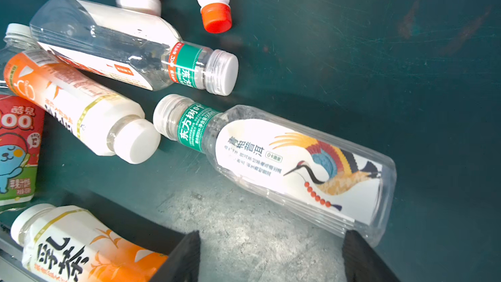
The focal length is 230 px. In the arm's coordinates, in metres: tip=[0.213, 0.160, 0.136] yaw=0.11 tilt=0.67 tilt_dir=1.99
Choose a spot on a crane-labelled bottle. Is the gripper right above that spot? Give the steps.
Crane-labelled bottle: pixel (292, 166)
Spot straight below the gripper: (286, 210)
Offset right in the image ≈ 0.005 m
Offset up in the image ≈ 0.028 m
Image right, in the arm's axes = (cos(yaw), sin(yaw)) = (cos(0.11), sin(0.11)) = (0.994, 0.110)
Image up, in the arm's axes = (-sin(yaw), cos(yaw)) = (-0.110, 0.994)
Move = offset right × image right + offset up × image up = 0.005 × (0.994, 0.110) + 0.028 × (-0.110, 0.994) = (0.002, 0.028) m
Target = tip + move = (0.213, 0.160) + (0.002, 0.028) = (0.215, 0.188) m
Distance to move = √(0.002² + 0.028²) = 0.028 m
Lined up (within 0.02 m)? 0.028 ≥ 0.02, so no
